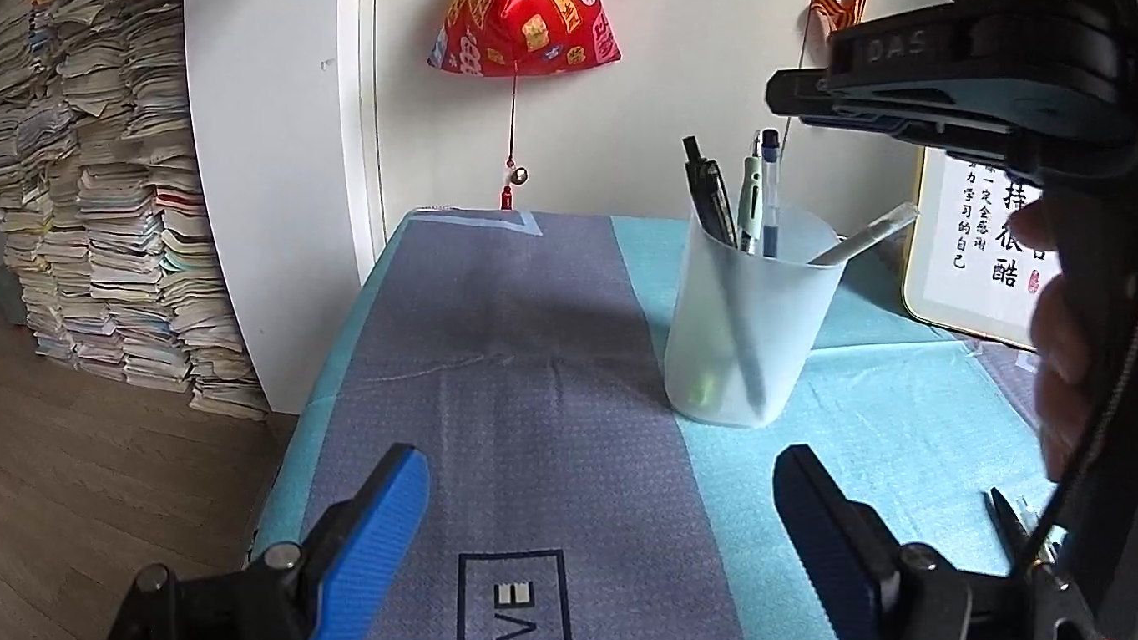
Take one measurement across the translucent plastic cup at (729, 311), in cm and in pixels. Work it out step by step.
True size ≈ 6.6 cm
Opposite edges: (676, 301), (818, 328)
Size in pixels = √((818 − 676)² + (328 − 301)²) = 145 px
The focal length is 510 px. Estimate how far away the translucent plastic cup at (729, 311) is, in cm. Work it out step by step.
Depth = focal length × true size / size in pixels = 510 × 6.6 / 145 = 23.2 cm
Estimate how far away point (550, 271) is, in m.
0.348
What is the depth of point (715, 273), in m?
0.207
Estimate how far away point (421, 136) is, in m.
0.581
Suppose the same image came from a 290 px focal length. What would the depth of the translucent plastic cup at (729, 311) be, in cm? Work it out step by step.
Depth = focal length × true size / size in pixels = 290 × 6.6 / 145 = 13.2 cm
